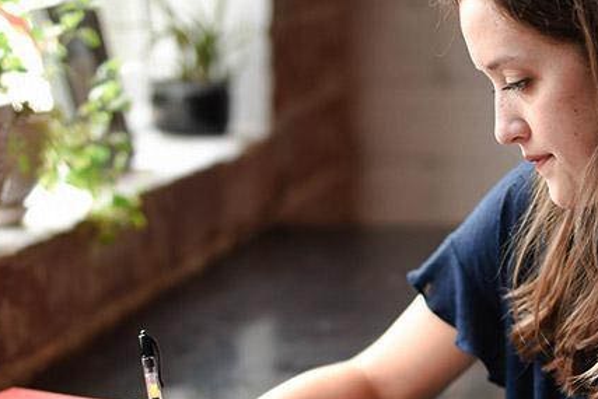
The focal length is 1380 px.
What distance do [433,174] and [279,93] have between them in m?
0.66

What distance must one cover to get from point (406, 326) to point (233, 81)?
4.77 feet

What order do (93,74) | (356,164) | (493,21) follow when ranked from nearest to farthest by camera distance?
1. (493,21)
2. (93,74)
3. (356,164)

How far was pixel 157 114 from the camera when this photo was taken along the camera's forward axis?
2913 millimetres

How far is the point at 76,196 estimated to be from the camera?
7.26 ft

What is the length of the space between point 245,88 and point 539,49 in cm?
180

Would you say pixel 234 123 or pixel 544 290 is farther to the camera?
pixel 234 123

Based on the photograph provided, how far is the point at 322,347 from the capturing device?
2.10 metres

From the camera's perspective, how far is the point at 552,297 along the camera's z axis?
1.54 meters

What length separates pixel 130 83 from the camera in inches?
115

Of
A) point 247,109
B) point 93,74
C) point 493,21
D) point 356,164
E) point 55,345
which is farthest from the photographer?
point 356,164

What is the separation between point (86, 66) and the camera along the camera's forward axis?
2403 millimetres

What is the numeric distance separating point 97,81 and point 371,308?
0.60 metres

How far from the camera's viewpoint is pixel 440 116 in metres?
3.62

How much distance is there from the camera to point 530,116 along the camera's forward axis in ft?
4.50

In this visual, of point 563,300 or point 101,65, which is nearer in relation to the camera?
point 563,300

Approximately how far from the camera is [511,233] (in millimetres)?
1643

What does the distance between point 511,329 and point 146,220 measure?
3.14ft

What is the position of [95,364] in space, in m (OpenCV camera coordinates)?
(-0.30, 0.24, 2.03)

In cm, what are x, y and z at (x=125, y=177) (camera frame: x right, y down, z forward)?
(-31, -4, 251)

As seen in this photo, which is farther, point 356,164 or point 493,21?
point 356,164

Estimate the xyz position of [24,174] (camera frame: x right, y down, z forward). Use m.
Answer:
(-0.40, -0.04, 2.01)

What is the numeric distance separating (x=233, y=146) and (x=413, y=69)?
0.89 m
